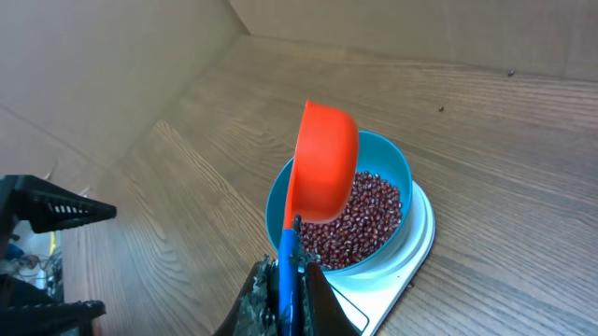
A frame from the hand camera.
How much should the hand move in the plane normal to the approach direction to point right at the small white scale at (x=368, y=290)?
7.7 cm to the right, then 18.7 cm down
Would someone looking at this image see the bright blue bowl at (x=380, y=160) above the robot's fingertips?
yes
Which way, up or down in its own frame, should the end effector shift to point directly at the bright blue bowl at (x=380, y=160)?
down
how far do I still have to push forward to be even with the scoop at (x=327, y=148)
around 5.9 cm
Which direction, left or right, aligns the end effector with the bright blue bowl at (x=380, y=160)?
right
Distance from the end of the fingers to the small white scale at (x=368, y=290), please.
around 26.5 cm
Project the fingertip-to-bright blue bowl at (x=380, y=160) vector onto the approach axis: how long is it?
around 25.9 cm
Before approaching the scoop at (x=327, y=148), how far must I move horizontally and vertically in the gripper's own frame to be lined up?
1.4 cm to the right, then 2.0 cm up
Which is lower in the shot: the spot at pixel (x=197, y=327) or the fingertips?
the spot at pixel (x=197, y=327)
